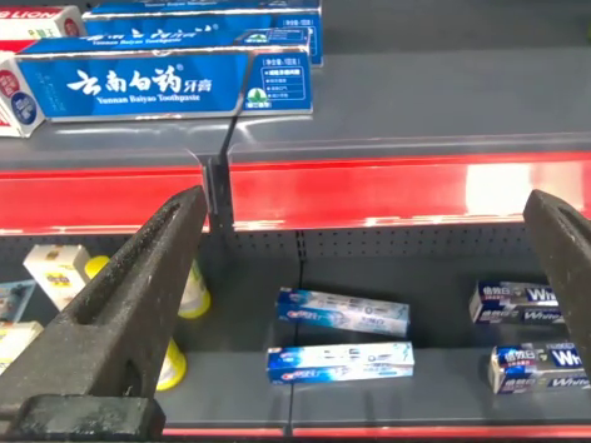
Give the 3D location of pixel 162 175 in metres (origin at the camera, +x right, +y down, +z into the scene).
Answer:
(-0.078, -0.027, 0.251)

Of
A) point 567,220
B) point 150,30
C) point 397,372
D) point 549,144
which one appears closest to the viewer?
point 567,220

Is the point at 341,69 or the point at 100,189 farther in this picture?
the point at 341,69

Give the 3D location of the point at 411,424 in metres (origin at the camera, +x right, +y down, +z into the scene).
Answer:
(0.153, 0.268, 0.523)

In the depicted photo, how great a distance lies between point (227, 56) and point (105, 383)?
0.733ft

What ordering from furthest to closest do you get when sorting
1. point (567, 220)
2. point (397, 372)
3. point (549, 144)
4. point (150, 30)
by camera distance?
point (397, 372) → point (150, 30) → point (549, 144) → point (567, 220)

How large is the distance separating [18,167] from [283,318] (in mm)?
449

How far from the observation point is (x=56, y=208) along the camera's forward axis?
0.873ft

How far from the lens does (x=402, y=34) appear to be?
380 mm

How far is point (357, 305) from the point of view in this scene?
61.9 centimetres

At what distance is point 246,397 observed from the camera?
0.57 metres

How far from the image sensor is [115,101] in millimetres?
282

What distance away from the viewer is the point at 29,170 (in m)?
0.26

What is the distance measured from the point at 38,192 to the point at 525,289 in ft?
2.00

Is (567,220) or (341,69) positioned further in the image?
(341,69)

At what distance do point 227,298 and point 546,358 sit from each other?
47.8 centimetres

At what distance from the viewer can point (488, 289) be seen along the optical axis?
1.939ft

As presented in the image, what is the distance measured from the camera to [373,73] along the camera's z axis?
320mm

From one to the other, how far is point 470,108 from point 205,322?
20.85 inches

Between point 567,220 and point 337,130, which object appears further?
point 337,130

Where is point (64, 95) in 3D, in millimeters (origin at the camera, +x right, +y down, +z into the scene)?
(-150, -82, 282)

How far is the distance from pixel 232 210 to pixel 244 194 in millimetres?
17

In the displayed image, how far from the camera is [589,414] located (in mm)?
493
